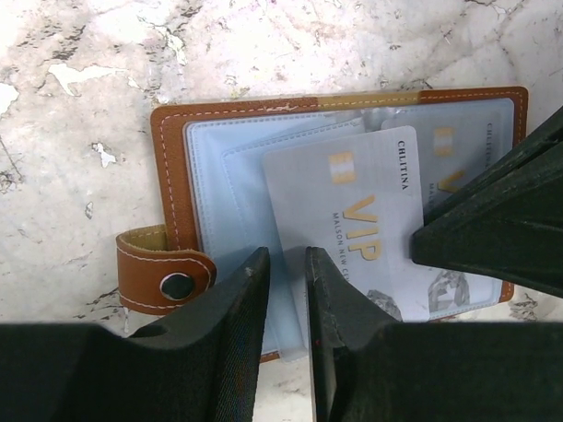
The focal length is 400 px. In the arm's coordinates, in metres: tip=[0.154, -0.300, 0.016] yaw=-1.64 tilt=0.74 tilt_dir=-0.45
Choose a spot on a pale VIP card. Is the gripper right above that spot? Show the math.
Pale VIP card: at (344, 184)
Where the gripper would land: (284, 253)
Gap right in the image ≈ 0.020 m
Gap up in the image ≈ 0.025 m
Image right, in the arm's axes = (cos(yaw), sin(yaw)) = (cos(-1.64), sin(-1.64)) = (-0.069, -0.998)
Image up, in the arm's axes = (-sin(yaw), cos(yaw)) = (0.998, -0.069)
Move = gap right × image right + gap up × image up = 0.020 × (-0.069, -0.998) + 0.025 × (0.998, -0.069) = (0.024, -0.022) m
Goal = tip + move = (0.154, -0.300) + (0.024, -0.022) = (0.178, -0.322) m
Length of the move = √(0.024² + (-0.022)²) = 0.033 m
Lined up (within 0.02 m)? 0.033 ≥ 0.02, so no
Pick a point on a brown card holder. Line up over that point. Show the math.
Brown card holder: at (159, 253)
Where the gripper would land: (284, 253)
Gap right in the image ≈ -0.045 m
Gap up in the image ≈ 0.008 m
Image right, in the arm's axes = (cos(yaw), sin(yaw)) = (cos(-1.64), sin(-1.64)) = (-0.069, -0.998)
Image up, in the arm's axes = (-sin(yaw), cos(yaw)) = (0.998, -0.069)
Move = gap right × image right + gap up × image up = -0.045 × (-0.069, -0.998) + 0.008 × (0.998, -0.069) = (0.011, 0.044) m
Goal = tip + move = (0.154, -0.300) + (0.011, 0.044) = (0.165, -0.256) m
Length of the move = √(0.011² + 0.044²) = 0.045 m
Already lined up (within 0.02 m)? 0.045 ≥ 0.02, so no
